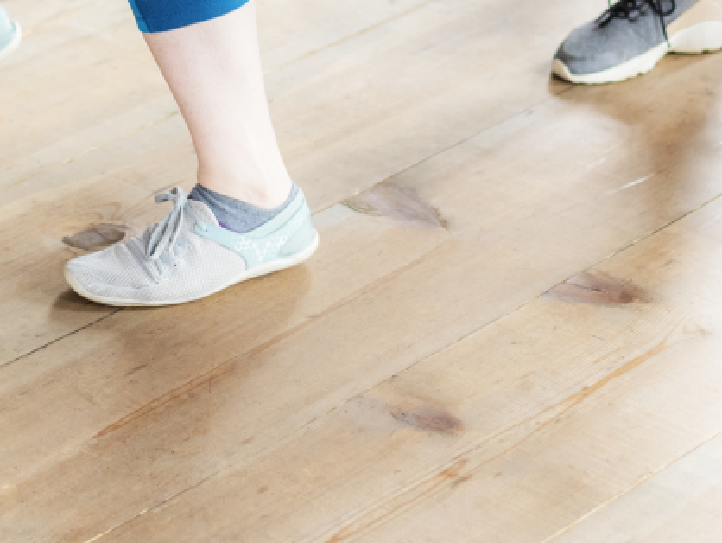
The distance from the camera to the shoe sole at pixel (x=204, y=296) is 242.8 cm.
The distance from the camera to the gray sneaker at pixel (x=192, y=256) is 241.4 cm.
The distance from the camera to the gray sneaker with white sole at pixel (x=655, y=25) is 274.1 cm.
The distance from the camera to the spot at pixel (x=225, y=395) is 229.7 cm.
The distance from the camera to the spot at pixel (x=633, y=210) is 250.4 cm.
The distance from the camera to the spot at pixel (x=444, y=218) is 252.4 cm.
